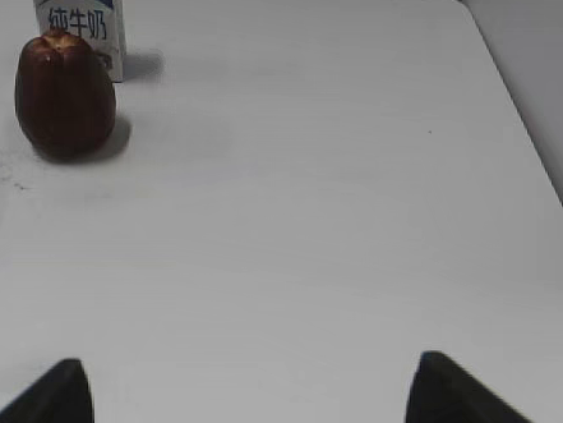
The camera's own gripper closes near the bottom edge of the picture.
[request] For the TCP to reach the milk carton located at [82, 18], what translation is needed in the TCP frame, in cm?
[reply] 12.2 cm left; 5.4 cm up; 41.7 cm forward
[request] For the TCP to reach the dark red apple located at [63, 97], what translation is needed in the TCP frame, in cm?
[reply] 12.2 cm left; 0.8 cm up; 33.7 cm forward
